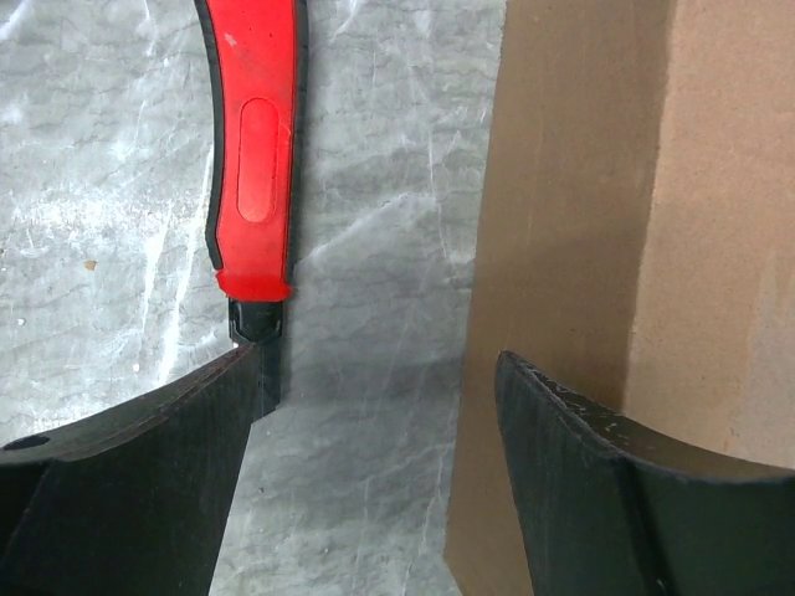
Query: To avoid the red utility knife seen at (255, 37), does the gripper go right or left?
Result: right
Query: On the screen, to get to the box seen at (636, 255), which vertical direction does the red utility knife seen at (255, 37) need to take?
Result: down
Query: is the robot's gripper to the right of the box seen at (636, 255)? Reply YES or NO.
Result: NO
